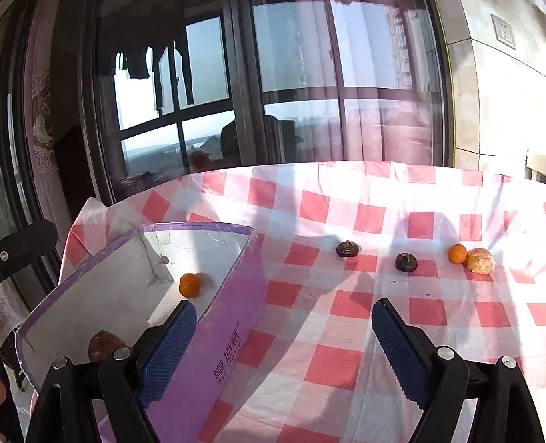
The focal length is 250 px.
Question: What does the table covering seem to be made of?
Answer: Fabric

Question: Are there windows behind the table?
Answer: Yes, there are

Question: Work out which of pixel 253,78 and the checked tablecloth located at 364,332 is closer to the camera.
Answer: the checked tablecloth located at 364,332

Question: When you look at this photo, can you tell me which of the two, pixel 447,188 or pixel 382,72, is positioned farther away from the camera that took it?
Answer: pixel 382,72

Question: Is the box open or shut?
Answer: Open

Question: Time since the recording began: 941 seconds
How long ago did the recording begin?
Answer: 941 seconds ago

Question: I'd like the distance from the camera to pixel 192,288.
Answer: 376 mm

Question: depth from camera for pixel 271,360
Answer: 259 mm

